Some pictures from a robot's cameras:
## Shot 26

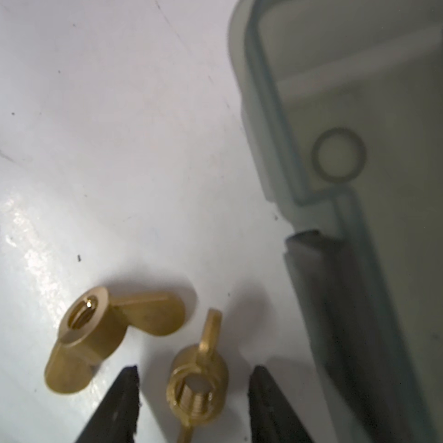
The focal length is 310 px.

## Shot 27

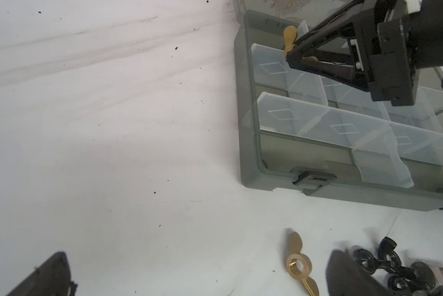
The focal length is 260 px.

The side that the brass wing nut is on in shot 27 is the right.
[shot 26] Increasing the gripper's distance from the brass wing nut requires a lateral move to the right.
